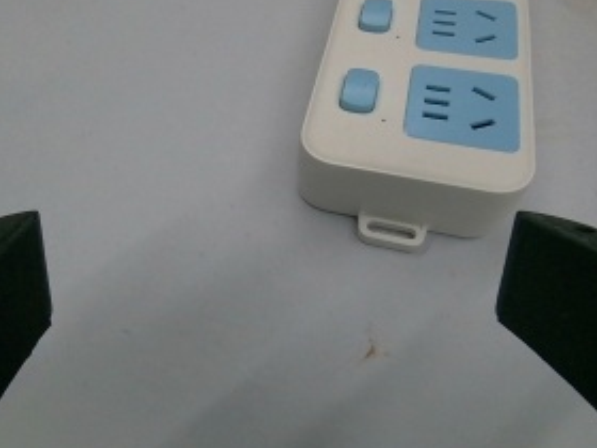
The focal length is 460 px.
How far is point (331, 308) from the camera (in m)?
0.147
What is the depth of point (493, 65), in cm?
15.7
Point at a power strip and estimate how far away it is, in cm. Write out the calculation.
Pixel: (416, 165)
Edges: (310, 108), (531, 108)
Size in the image = 531 - 310 = 221 px
Physical size: about 7.0 cm
Depth = focal length * physical size / size in the image = 460 * 7.0 / 221 = 14.6 cm
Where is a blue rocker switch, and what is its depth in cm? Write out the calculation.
Pixel: (363, 80)
Edges: (342, 87), (375, 94)
Size in the image = sqrt((375 - 342)^2 + (94 - 87)^2) = 34 px
Physical size: about 1.1 cm
Depth = focal length * physical size / size in the image = 460 * 1.1 / 34 = 14.9 cm
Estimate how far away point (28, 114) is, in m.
0.205
